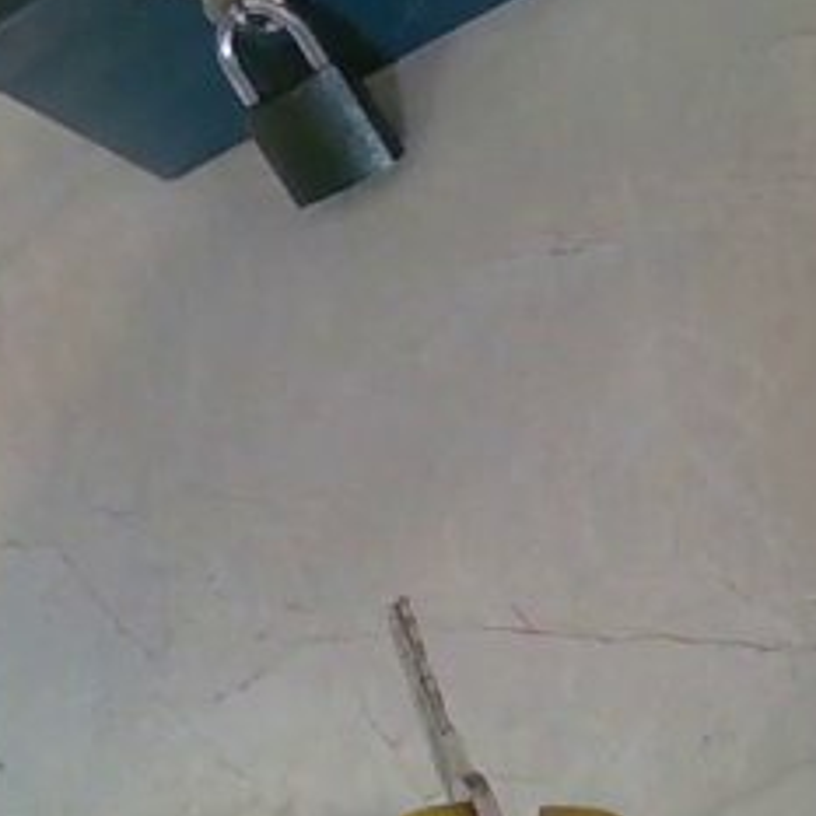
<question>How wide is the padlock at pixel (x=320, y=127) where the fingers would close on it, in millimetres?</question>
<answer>25 millimetres.</answer>
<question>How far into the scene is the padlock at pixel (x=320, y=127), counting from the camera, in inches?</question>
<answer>12.7 inches.</answer>
